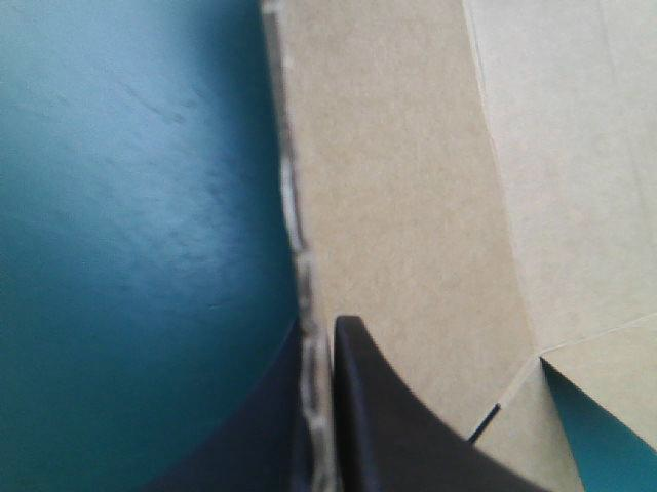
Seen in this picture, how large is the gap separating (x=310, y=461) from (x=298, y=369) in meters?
0.026

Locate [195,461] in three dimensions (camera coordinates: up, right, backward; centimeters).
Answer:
(-3.0, -1.6, -6.4)

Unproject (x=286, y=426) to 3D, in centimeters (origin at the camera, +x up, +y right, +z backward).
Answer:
(-3.0, -0.5, -7.3)

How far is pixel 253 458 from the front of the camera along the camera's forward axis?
6.5cm

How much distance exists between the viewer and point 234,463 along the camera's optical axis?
0.064 meters

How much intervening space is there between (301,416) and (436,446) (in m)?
0.020

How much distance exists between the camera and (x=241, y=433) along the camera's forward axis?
7.2 cm

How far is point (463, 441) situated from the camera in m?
0.070

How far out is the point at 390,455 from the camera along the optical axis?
65mm

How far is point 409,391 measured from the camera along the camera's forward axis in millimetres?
85

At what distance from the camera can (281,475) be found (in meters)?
0.061

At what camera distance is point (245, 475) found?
6.1 cm

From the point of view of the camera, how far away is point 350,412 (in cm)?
8.0

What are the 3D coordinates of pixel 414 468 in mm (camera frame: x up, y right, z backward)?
(-30, 11, -62)
